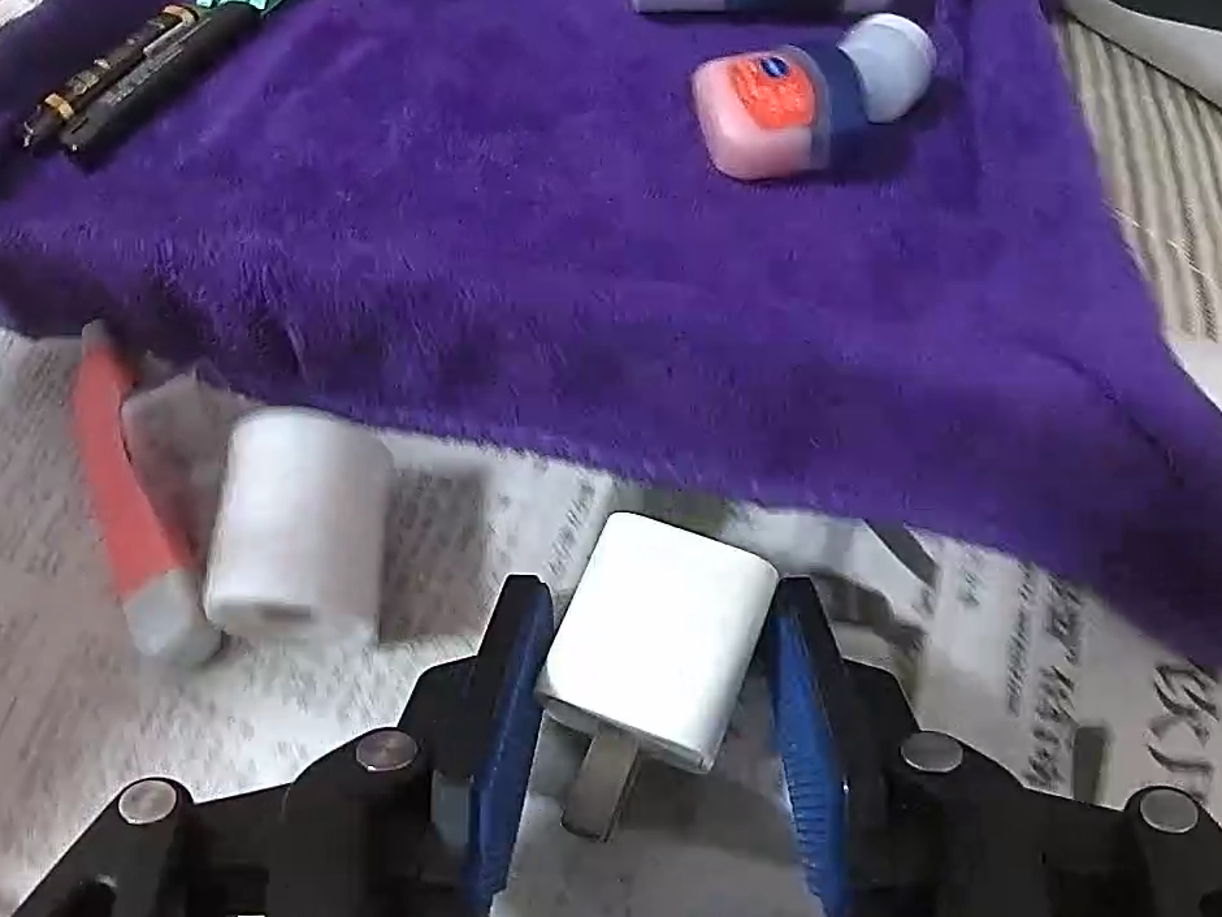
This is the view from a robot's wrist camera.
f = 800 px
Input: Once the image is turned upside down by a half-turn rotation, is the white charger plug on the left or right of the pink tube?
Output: left
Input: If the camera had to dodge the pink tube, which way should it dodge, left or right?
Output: right
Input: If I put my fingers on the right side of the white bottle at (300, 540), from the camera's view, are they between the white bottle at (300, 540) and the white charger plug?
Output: yes
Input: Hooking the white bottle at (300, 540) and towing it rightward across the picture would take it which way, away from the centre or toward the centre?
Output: toward the centre
